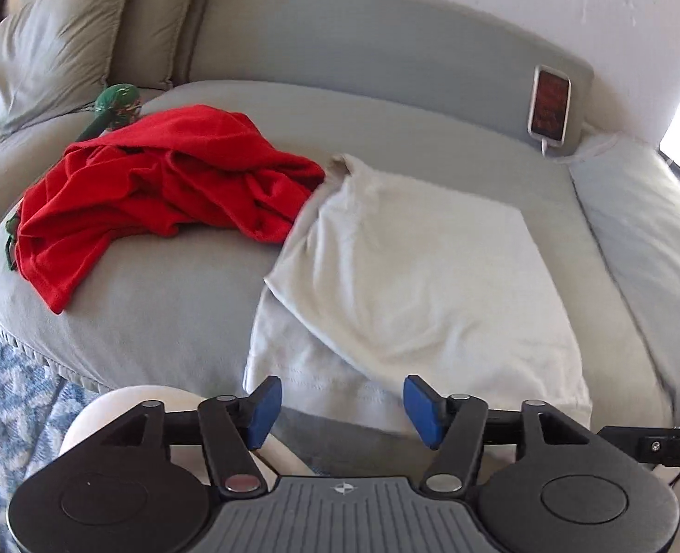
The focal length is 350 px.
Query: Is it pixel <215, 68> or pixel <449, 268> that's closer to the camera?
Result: Pixel <449, 268>
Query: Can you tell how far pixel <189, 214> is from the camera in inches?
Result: 9.9 in
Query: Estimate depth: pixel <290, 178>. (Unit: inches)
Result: 11.6 in
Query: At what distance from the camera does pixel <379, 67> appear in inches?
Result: 23.4 in
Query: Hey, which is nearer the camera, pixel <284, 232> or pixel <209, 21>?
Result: Pixel <284, 232>
